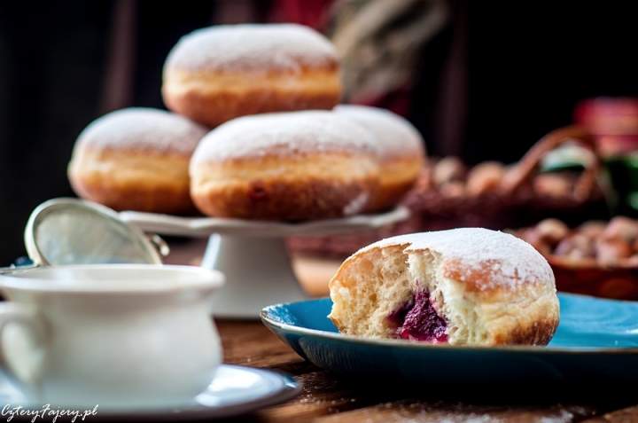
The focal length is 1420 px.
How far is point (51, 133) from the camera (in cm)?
130.6
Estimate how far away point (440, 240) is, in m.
0.579
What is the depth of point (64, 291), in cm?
48.8
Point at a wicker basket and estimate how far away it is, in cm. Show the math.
Location: (486, 204)
Endpoints: (291, 249), (600, 169)
Size in pixels = √((600 - 291)² + (249 - 169)²) = 319 px
True size ≈ 22.4 cm
Distance = focal length × true size / size in pixels = 1420 × 22.4 / 319 = 99.7 cm
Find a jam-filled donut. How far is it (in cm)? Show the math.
Location: (447, 290)
Endpoints: (330, 288), (556, 293)
Size in pixels = √((556 - 330)² + (293 - 288)²) = 226 px
True size ≈ 9.2 cm
Distance = focal length × true size / size in pixels = 1420 × 9.2 / 226 = 57.8 cm
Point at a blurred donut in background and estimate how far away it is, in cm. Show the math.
Location: (284, 168)
Endpoints: (190, 173), (377, 162)
Size in pixels = √((377 - 190)² + (173 - 162)²) = 187 px
True size ≈ 9.7 cm
Distance = focal length × true size / size in pixels = 1420 × 9.7 / 187 = 73.7 cm
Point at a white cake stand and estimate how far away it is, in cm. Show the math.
Location: (255, 253)
Endpoints: (125, 221), (407, 215)
Size in pixels = √((407 - 125)² + (221 - 215)²) = 282 px
True size ≈ 15.2 cm
Distance = focal length × true size / size in pixels = 1420 × 15.2 / 282 = 76.5 cm
